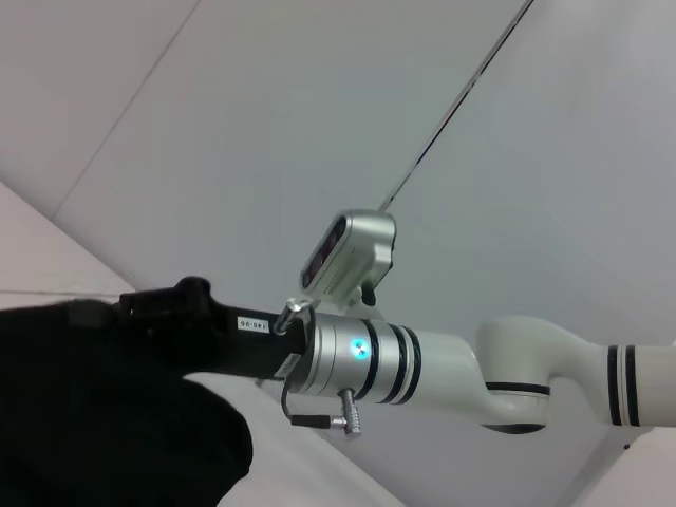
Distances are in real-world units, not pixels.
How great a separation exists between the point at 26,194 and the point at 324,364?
67.7 cm

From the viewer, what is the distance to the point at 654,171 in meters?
0.786

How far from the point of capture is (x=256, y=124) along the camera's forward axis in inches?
34.73

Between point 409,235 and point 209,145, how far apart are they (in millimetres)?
302

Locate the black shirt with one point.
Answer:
(107, 424)

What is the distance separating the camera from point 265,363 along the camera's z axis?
1.467 ft

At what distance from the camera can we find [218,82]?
893 mm

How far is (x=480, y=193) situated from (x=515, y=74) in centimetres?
15.6

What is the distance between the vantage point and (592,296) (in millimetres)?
799

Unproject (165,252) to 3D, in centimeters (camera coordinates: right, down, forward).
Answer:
(-22.9, -0.7, 89.6)

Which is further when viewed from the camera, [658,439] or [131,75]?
[658,439]

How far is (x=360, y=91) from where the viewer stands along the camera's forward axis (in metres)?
0.861

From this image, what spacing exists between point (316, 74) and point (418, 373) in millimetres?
531

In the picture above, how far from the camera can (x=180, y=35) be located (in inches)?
35.57

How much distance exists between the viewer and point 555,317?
80.4 cm

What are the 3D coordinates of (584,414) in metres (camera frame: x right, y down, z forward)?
(0.306, 0.189, 0.782)

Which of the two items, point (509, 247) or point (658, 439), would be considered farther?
point (658, 439)
